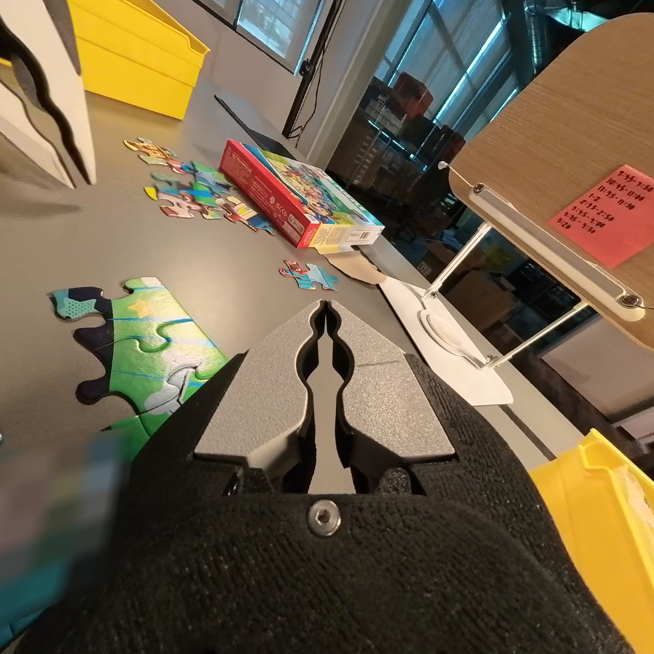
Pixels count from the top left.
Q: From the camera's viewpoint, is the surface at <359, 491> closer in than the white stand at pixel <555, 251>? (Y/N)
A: Y.
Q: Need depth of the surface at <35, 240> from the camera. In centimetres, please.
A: Around 17.0 centimetres.
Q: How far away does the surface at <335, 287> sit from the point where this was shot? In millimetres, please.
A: Roughly 334 millimetres from the viewpoint.
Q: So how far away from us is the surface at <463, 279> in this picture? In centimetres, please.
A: The depth is 262.2 centimetres.
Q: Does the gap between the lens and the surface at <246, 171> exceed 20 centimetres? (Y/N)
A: Y.
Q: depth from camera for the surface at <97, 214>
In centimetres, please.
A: Maybe 21.2 centimetres.
